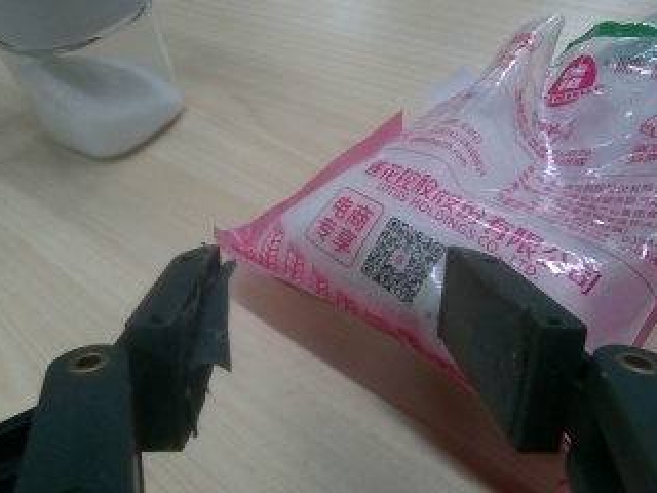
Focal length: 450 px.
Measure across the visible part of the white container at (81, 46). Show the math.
True size ≈ 7.8 cm
Edges: (19, 85), (160, 41)
Size in the image = √((160 - 19)² + (85 - 41)²) = 148 px
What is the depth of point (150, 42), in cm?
23.8
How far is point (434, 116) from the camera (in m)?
0.18
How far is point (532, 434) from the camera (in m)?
0.07
